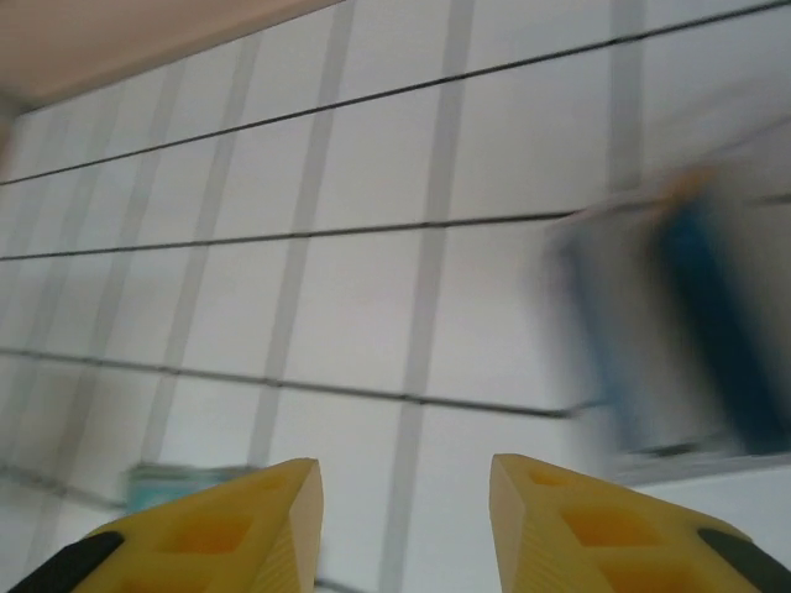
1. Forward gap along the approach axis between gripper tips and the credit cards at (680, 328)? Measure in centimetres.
8.3 centimetres
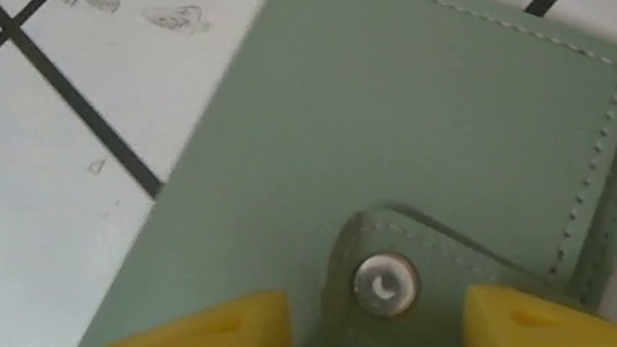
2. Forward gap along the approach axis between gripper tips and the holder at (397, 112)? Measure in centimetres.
3.1 centimetres
